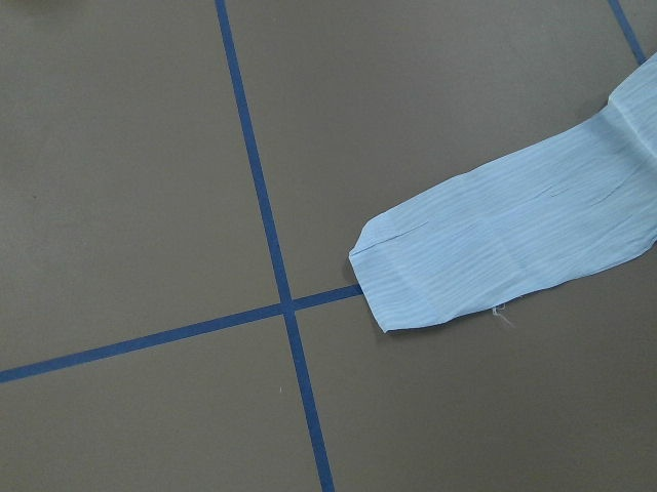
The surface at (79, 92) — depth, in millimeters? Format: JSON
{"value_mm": 474}
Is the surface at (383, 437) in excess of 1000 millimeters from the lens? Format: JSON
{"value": false}
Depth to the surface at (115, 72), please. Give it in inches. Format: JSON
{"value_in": 18.9}
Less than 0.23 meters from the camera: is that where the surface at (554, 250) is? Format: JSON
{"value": false}
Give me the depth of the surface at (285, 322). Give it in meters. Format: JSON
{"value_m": 0.416}
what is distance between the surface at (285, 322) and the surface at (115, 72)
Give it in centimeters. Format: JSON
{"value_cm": 30.6}
